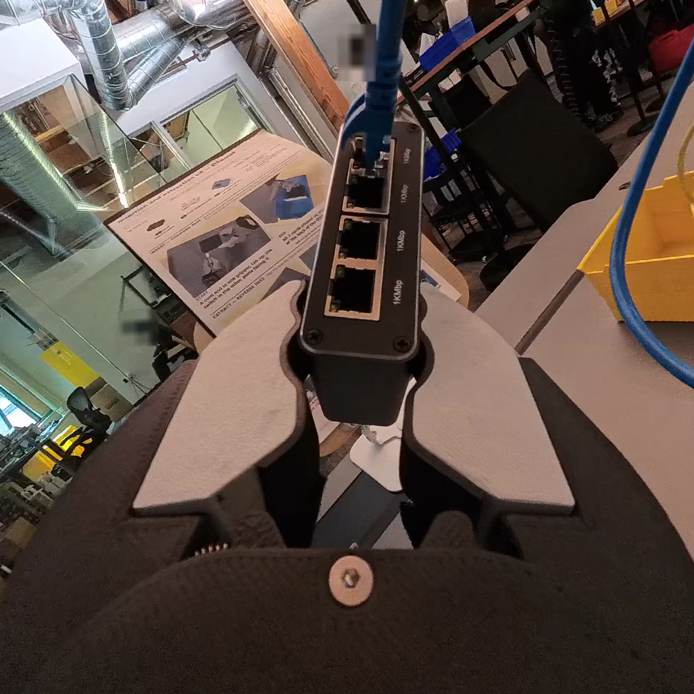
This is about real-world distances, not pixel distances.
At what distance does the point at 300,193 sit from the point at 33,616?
0.537 m

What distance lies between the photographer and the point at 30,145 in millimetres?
3425

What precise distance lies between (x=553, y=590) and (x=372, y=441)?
0.591m

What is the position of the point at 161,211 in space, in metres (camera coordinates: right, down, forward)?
(-0.256, -0.192, 0.529)

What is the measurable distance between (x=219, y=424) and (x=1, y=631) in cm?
3.7

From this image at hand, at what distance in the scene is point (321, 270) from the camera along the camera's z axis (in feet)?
0.315

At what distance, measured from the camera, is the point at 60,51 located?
6.874 feet

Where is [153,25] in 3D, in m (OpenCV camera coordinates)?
(-1.451, -2.445, 2.744)

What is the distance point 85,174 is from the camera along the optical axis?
491.5cm

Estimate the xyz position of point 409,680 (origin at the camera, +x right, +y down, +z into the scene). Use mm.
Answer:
(7, 36, 45)

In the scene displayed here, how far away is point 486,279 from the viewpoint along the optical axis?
7.360 feet

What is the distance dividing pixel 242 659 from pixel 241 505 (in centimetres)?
2.2

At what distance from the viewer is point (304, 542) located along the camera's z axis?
57.1 cm

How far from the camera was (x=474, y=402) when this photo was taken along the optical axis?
81 millimetres

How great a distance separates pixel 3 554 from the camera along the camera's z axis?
3202mm

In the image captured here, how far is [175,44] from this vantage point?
3.004 meters
